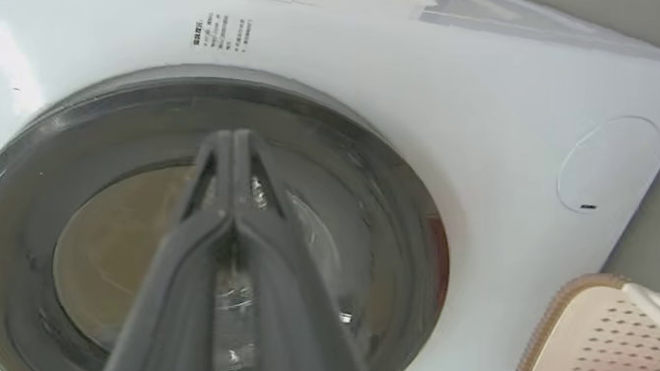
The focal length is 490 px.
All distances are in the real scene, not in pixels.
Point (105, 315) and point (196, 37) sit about 35.1 centimetres from each other.
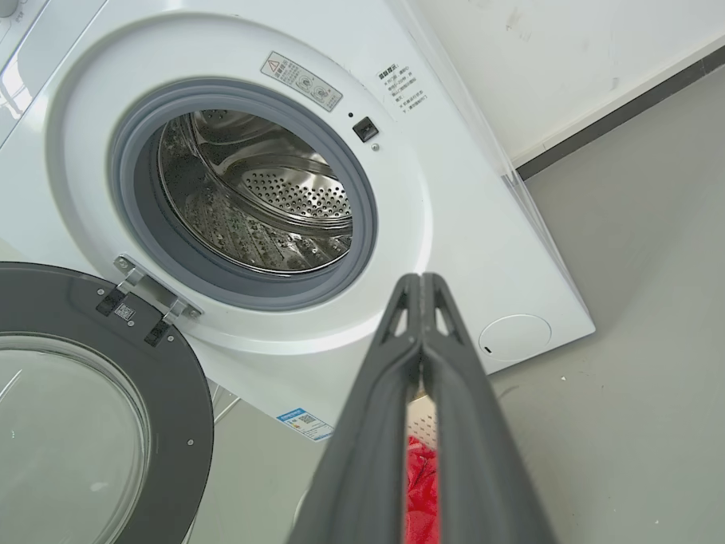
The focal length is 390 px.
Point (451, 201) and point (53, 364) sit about 51.7 centimetres from each other.
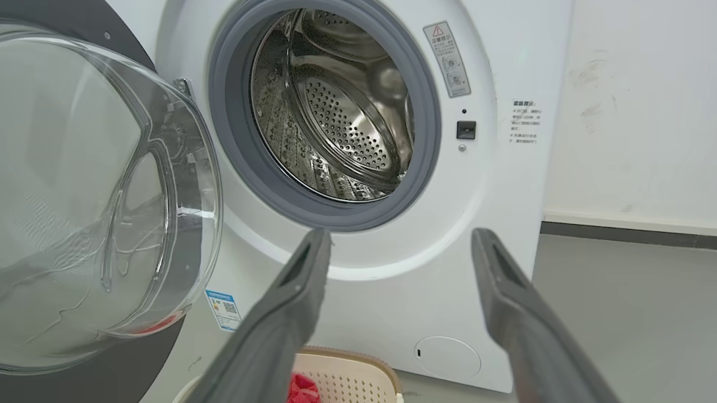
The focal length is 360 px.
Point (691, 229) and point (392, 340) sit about 87.7 centimetres from each other.
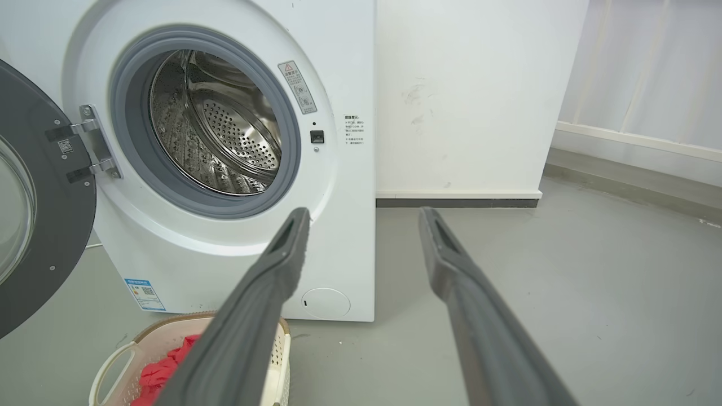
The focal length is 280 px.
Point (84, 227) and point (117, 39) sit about 33.0 centimetres from each other.
